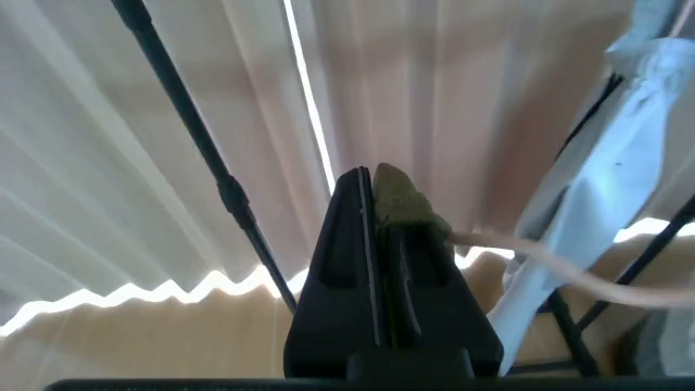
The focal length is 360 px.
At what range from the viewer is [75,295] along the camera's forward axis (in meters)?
1.211

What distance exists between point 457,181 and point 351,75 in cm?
39.1

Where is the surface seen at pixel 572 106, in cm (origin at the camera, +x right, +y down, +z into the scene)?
(47.0, -17.4, 71.9)

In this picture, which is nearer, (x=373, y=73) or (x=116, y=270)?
(x=373, y=73)

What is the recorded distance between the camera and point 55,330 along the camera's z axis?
122.7cm

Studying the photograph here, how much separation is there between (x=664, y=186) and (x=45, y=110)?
148.5cm

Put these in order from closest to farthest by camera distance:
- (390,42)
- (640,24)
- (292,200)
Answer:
(640,24), (390,42), (292,200)

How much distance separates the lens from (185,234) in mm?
1024

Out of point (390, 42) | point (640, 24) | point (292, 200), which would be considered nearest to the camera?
point (640, 24)

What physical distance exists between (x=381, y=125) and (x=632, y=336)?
0.836 m

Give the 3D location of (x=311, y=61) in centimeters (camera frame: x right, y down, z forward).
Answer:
(-5.9, -23.2, 62.7)

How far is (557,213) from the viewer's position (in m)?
0.466

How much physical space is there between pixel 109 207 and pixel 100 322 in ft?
1.900

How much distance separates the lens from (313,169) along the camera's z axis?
2.678 feet

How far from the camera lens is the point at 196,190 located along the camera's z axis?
34.84 inches

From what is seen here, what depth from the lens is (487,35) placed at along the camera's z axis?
610 mm

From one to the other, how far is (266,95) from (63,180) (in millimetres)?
551

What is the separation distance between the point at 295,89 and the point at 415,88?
0.228 metres

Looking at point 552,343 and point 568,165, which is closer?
point 568,165

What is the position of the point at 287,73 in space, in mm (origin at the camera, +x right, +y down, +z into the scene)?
(-105, -218, 648)

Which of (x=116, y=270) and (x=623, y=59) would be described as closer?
(x=623, y=59)

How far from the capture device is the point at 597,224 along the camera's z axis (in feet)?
1.474

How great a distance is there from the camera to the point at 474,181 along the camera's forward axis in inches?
34.01
